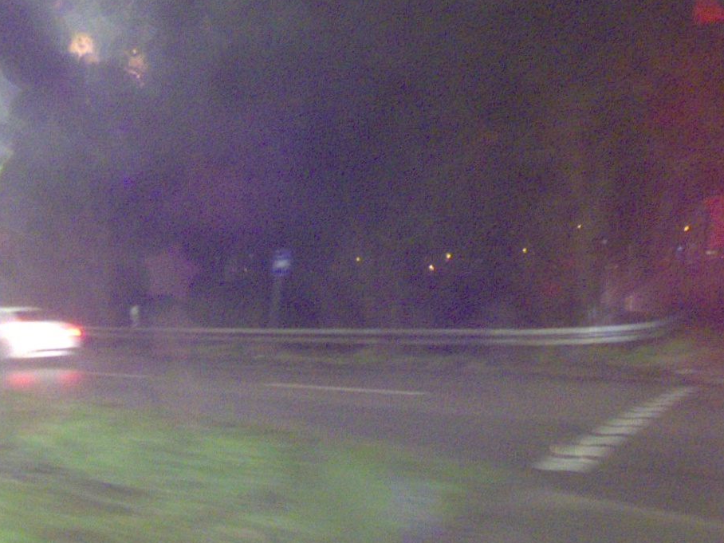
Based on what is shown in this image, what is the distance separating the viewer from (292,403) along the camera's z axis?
10547 mm

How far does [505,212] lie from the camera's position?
2244cm

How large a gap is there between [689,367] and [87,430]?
38.0 ft

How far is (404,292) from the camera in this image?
60.3 ft

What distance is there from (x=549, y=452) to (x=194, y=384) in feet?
25.7

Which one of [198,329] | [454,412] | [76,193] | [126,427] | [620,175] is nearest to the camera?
[126,427]

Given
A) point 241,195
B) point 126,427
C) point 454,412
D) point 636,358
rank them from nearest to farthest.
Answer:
point 126,427 → point 454,412 → point 636,358 → point 241,195

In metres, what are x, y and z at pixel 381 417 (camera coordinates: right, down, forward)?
(0.20, 1.64, 9.32)

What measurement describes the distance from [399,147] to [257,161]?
4142 cm

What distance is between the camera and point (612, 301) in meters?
18.5

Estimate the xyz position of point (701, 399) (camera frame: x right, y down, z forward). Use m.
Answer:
(4.39, 1.66, 11.49)

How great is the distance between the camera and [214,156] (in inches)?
2631

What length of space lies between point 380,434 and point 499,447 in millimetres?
1269

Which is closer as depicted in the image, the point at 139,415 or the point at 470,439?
the point at 470,439

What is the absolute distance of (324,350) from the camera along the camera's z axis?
65.1 feet

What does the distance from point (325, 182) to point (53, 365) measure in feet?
83.6

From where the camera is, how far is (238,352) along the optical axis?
65.0 ft

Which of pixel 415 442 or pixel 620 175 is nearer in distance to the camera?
pixel 415 442

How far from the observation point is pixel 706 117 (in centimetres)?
1643

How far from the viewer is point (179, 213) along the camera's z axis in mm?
57226

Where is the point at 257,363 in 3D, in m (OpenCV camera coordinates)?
(-2.44, 2.09, 18.42)

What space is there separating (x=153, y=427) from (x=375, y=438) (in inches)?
84.3
